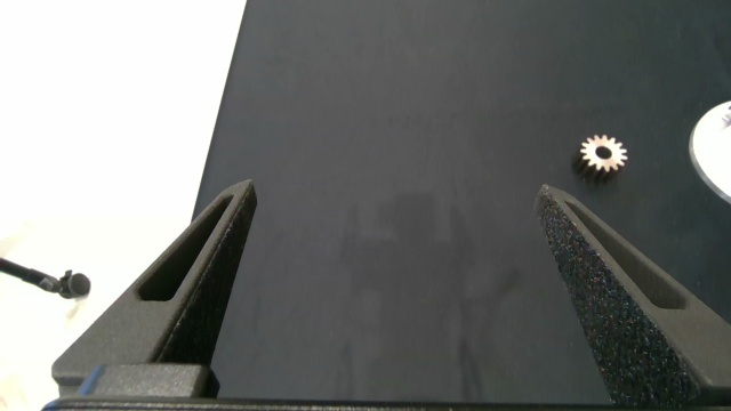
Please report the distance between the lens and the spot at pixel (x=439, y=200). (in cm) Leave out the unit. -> 39.6
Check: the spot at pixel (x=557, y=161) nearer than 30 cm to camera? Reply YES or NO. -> NO
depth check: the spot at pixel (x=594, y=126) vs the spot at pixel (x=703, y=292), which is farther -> spot at pixel (x=594, y=126)
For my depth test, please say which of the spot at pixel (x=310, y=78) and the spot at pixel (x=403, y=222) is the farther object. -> spot at pixel (x=310, y=78)
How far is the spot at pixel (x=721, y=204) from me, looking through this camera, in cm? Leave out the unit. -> 35.5
